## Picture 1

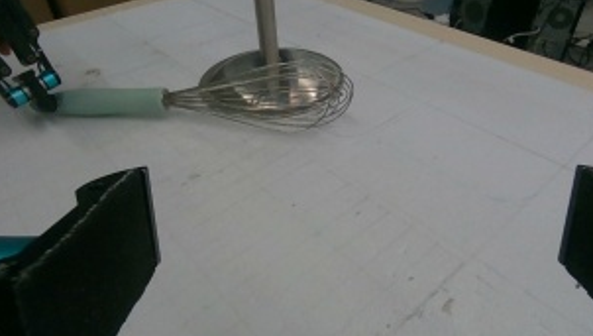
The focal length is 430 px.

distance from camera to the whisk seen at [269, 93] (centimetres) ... 41
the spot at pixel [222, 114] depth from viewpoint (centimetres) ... 39
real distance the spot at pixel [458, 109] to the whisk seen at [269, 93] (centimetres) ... 17
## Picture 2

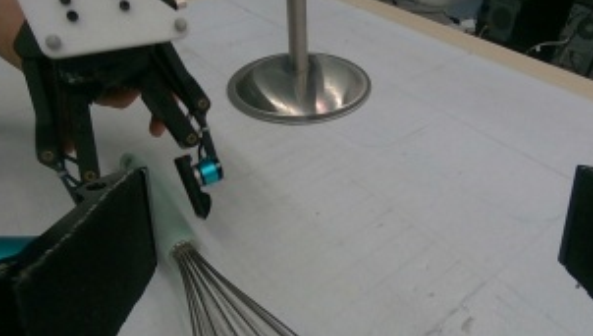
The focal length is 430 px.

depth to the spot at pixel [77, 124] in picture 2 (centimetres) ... 23
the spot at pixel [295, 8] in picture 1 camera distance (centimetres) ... 61
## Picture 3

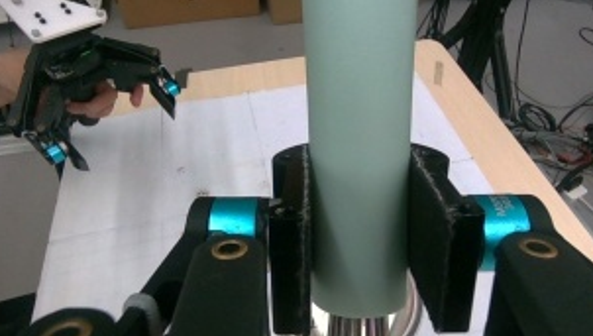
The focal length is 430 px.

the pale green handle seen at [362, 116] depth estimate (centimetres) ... 9
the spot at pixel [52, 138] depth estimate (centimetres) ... 36
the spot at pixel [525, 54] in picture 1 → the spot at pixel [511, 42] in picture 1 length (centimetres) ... 138
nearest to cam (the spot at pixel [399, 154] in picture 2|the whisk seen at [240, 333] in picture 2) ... whisk seen at [240, 333] in picture 2
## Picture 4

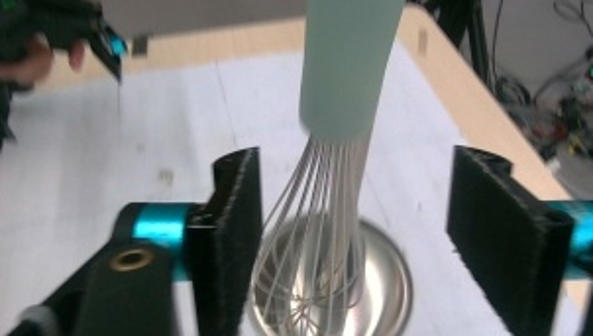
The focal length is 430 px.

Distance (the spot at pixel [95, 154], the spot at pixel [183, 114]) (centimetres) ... 10
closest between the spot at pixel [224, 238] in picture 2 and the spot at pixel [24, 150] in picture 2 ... spot at pixel [224, 238] in picture 2
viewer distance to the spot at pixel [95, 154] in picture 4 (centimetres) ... 46
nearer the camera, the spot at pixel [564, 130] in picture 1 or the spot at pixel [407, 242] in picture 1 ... spot at pixel [407, 242] in picture 1
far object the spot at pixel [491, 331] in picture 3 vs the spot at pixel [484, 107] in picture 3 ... spot at pixel [484, 107] in picture 3
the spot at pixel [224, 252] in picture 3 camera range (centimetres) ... 7
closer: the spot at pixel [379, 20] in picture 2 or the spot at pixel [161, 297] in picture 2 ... spot at pixel [161, 297] in picture 2
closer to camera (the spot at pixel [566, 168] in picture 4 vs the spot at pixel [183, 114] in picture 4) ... spot at pixel [183, 114] in picture 4
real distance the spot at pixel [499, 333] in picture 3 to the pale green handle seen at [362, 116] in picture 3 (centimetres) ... 5
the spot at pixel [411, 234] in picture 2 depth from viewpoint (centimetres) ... 28
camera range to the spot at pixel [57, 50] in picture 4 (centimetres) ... 35
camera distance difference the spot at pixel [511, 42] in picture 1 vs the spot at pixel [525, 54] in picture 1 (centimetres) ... 119
